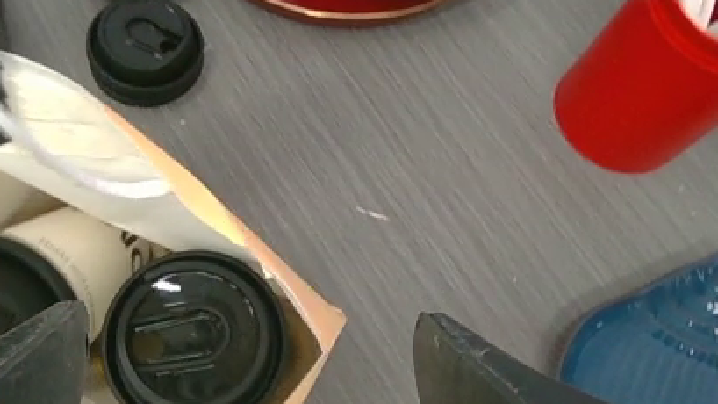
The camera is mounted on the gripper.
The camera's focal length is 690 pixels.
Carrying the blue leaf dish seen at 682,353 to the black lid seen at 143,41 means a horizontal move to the left in the frame.
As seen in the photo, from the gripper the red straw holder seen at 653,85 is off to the right.
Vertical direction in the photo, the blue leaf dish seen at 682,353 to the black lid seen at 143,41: up.
